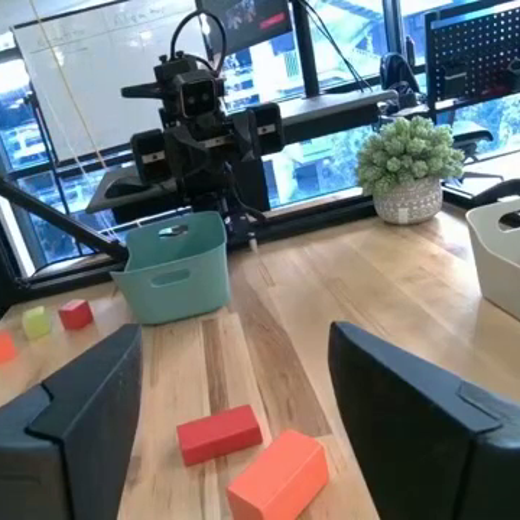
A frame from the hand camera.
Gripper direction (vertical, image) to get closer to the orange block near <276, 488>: down.
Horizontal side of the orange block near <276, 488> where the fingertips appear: left
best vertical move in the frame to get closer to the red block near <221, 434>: down
